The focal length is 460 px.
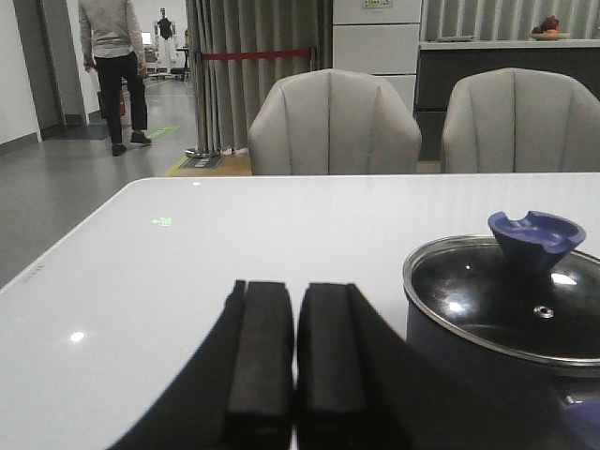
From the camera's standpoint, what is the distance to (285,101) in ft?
4.35

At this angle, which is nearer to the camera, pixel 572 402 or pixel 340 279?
pixel 572 402

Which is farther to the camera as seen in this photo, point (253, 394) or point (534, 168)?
point (534, 168)

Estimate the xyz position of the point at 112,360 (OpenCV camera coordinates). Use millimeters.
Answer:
(-163, 136, 402)

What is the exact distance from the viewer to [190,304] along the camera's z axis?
0.48m

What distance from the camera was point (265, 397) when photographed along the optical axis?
0.260 ft

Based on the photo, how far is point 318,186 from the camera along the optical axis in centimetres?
85.6

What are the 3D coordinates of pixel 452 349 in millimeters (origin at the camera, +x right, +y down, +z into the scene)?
(94, 90, 288)

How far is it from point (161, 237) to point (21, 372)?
27.5 cm

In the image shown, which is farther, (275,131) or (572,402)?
(275,131)

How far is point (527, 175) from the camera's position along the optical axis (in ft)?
2.94

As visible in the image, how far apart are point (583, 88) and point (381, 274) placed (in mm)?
1070

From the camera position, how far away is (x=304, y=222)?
690mm

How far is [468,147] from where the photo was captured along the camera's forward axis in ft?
4.16

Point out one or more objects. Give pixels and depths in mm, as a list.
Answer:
- pot [487, 361]: 272 mm

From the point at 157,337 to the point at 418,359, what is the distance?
1.274ft

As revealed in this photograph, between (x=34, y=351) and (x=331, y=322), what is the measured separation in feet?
1.34

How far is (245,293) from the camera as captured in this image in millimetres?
111
